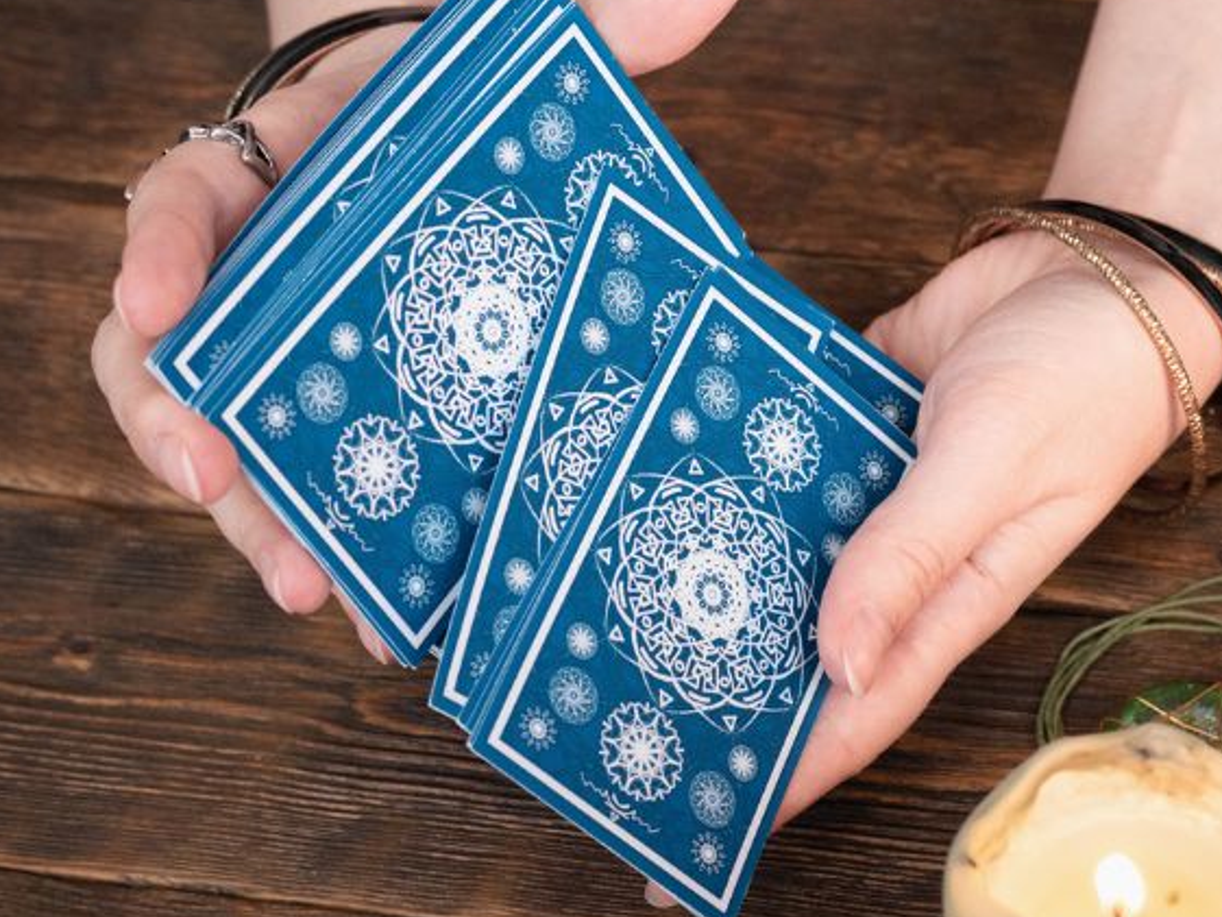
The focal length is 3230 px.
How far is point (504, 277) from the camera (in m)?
0.701
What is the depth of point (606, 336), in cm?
70.6
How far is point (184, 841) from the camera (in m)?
0.731
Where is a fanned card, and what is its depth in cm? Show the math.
Pixel: (443, 323)
Edges: (310, 543), (597, 35)
Apparent size = √((597 - 310)² + (543 - 35)²) = 583 px
Real size ≈ 12.6 cm
Distance from the camera = focal length · real size / apparent size = 3230 · 12.6 / 583 = 69.8 cm
